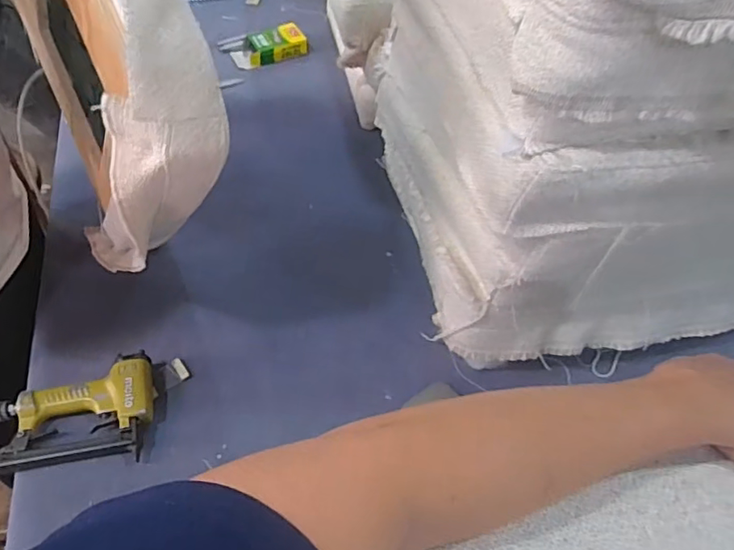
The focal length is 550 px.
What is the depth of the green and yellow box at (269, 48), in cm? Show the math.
Endpoints: (230, 56), (306, 37)
True span ~ 16.4 cm
Span in the image = sqrt((306 - 230)**2 + (56 - 37)**2) = 78 px
Distance from the camera = focal length * true span / span in the image = 550 * 16.4 / 78 = 115.6 cm
